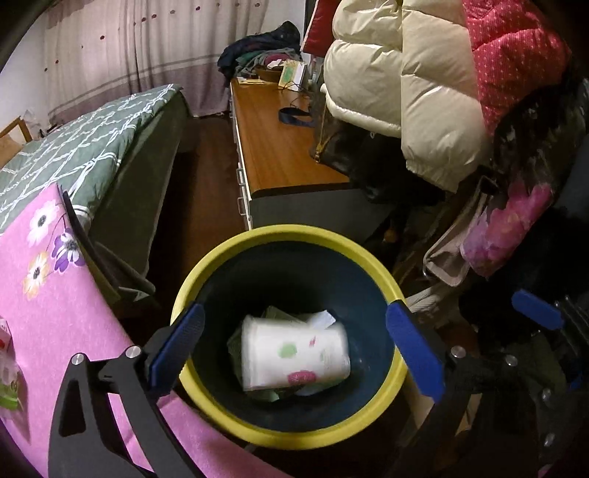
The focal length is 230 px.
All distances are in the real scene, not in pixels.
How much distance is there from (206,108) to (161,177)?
1.74 meters

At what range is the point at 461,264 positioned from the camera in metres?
0.27

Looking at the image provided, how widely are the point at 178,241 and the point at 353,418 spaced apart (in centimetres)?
122.0

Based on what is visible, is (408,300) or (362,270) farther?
(408,300)

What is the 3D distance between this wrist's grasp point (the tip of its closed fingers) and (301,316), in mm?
241

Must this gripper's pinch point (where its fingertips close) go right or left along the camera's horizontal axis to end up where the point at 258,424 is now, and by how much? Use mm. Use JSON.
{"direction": "left", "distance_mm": 29}

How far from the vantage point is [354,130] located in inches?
18.96

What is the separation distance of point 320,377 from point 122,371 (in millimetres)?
253

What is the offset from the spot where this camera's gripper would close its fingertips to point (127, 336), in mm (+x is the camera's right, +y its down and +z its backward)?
(-130, 40, -2)

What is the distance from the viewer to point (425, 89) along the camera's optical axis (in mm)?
177

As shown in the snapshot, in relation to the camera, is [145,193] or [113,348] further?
[145,193]

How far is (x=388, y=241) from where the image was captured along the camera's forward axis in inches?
18.56

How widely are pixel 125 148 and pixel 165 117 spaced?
1.948 feet

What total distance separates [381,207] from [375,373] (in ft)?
1.75

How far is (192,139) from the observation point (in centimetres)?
192.5

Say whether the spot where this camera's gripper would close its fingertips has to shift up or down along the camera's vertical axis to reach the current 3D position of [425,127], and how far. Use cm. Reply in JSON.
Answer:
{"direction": "up", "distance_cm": 16.4}

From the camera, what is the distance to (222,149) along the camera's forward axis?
1.81 meters

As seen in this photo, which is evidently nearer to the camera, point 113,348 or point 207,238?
point 113,348

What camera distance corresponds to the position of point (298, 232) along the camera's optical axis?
0.865 ft

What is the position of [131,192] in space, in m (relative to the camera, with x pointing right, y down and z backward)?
(-0.599, -0.185, -0.678)

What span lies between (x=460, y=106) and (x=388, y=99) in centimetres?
9.9

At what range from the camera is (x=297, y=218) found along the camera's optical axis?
1.961 ft

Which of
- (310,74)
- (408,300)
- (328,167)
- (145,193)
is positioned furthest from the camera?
(310,74)

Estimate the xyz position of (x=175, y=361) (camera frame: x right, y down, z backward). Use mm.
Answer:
(-48, 49, -74)

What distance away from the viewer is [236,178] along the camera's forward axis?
5.080ft

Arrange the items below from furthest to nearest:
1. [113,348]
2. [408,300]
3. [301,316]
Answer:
1. [408,300]
2. [301,316]
3. [113,348]

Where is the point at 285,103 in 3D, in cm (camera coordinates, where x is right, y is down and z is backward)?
(-3.2, -69.5, -98.1)
